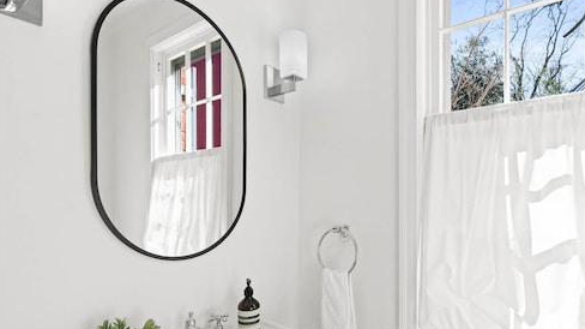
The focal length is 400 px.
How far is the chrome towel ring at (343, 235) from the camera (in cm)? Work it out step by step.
Endpoints: (346, 224), (346, 273)
Physical span ≈ 20.4 cm
Span in pixels = 273 - 224 = 49 px
Depth = focal length · physical span / span in pixels = 400 · 20.4 / 49 = 166.5 cm
